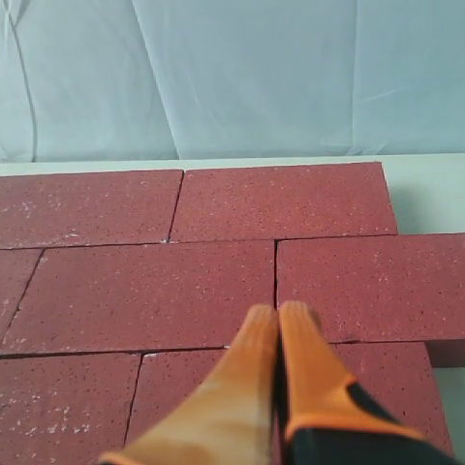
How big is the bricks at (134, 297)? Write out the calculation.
True size ≈ 23.7 cm
Endpoints: (19, 303), (273, 292)
Apparent size = √((273 − 19)² + (303 − 292)²) = 254 px
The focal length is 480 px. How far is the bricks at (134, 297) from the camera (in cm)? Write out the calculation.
Distance from the camera = focal length × true size / apparent size = 480 × 23.7 / 254 = 44.8 cm
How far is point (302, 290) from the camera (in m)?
0.444
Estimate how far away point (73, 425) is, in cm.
36.9
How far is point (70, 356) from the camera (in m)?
0.409
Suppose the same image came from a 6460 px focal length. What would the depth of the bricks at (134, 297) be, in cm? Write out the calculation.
Distance from the camera = focal length × true size / apparent size = 6460 × 23.7 / 254 = 602.8 cm
